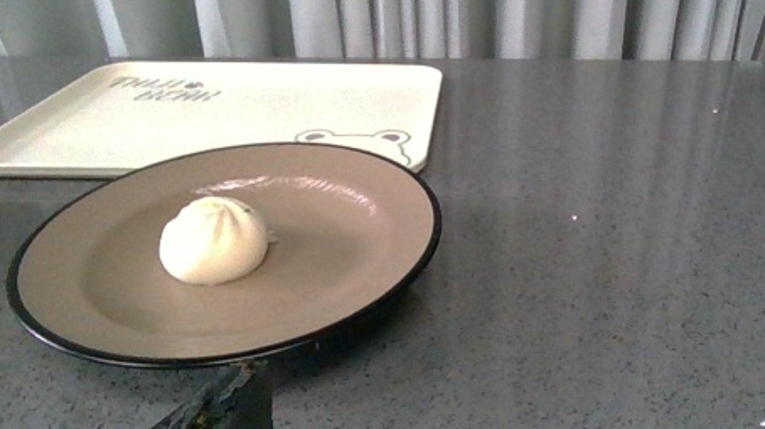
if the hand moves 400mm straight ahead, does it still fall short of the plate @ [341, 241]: No.
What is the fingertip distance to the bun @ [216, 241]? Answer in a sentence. It's 298mm.
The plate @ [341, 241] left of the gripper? Yes.
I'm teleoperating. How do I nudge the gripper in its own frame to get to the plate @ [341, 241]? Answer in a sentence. Shift 89mm to the left, 140mm down and 273mm forward.
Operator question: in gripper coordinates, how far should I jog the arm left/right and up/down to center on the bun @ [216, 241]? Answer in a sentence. Aligning the claw with the bun @ [216, 241] in the gripper's own frame takes 147mm to the left and 115mm down.
